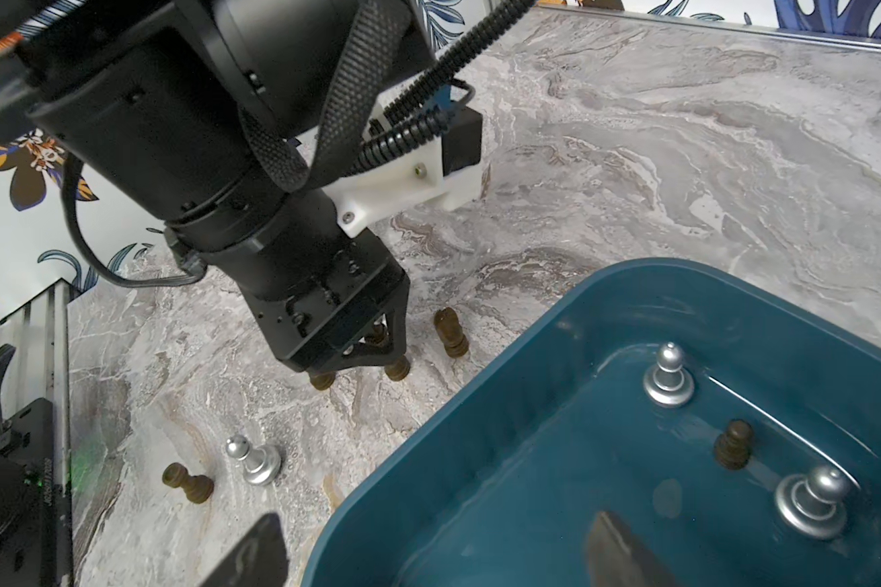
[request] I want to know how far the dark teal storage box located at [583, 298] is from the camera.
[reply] 24.3 cm.
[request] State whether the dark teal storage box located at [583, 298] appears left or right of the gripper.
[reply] Right.
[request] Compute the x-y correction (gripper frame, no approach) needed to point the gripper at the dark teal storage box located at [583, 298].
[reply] Right 7.5 cm, down 2.9 cm.
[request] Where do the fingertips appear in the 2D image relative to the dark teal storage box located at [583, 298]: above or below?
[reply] Below.
